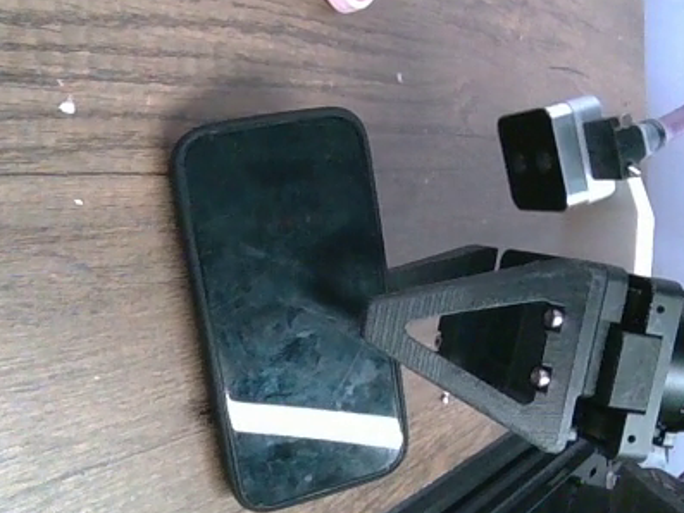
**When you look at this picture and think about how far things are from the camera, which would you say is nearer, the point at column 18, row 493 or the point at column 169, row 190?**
point at column 18, row 493

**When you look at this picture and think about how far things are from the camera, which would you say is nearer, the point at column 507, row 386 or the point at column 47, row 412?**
point at column 47, row 412

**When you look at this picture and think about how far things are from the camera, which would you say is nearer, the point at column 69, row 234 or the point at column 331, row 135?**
point at column 69, row 234

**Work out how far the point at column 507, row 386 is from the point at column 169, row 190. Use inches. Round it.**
5

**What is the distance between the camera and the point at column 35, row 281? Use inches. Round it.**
8

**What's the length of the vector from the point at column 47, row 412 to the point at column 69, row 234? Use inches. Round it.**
2

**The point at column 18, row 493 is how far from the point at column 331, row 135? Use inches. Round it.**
7

